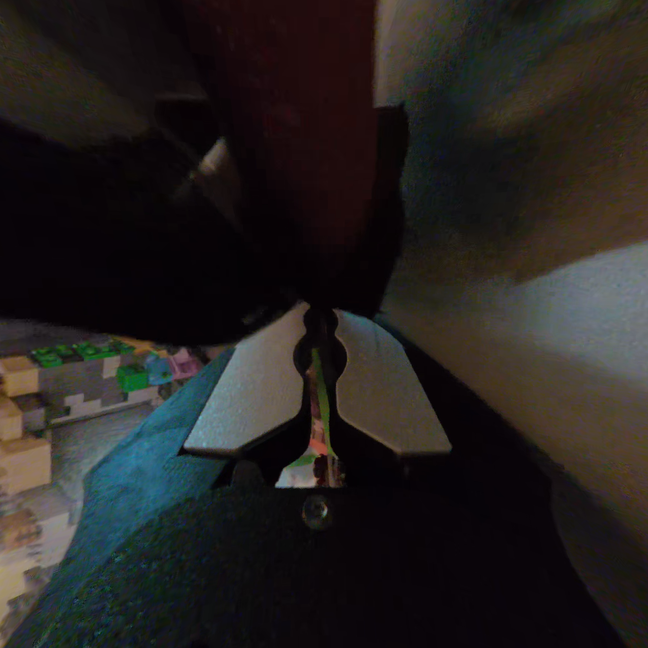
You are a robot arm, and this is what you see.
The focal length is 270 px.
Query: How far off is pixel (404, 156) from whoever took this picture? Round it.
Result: 8 centimeters
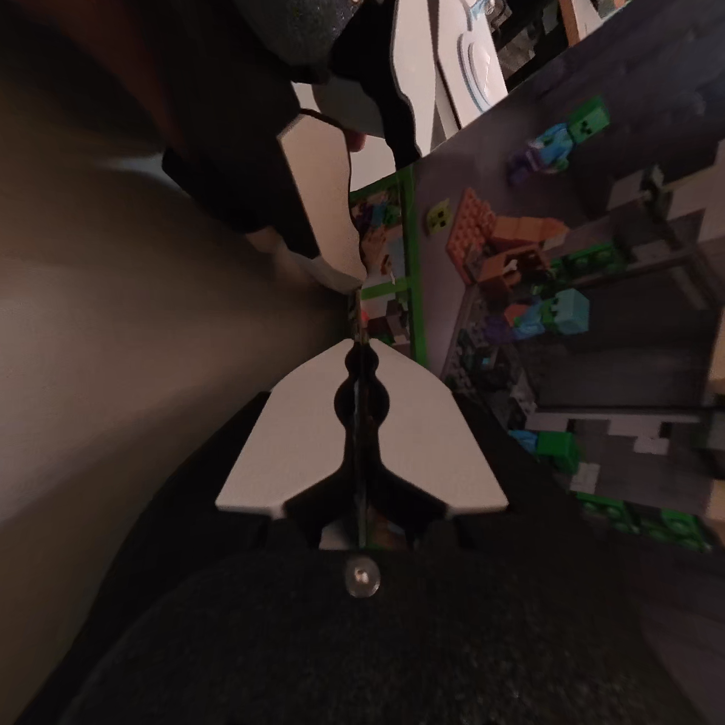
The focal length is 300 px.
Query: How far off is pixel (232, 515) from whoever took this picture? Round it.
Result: 6 centimeters
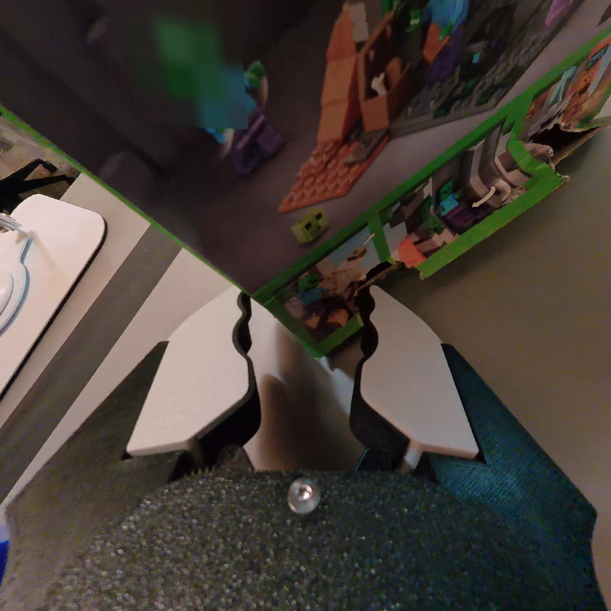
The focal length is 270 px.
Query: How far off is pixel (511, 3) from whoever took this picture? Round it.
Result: 7 centimeters
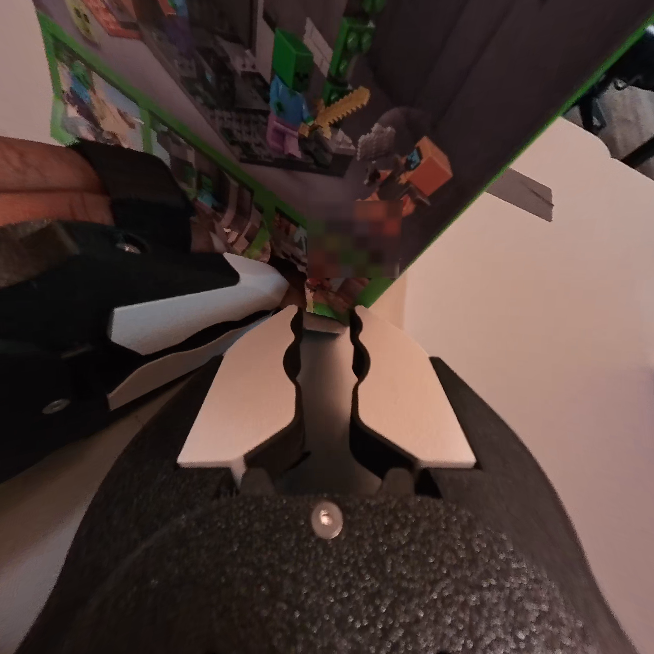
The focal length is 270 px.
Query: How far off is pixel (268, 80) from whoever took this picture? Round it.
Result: 9 centimeters
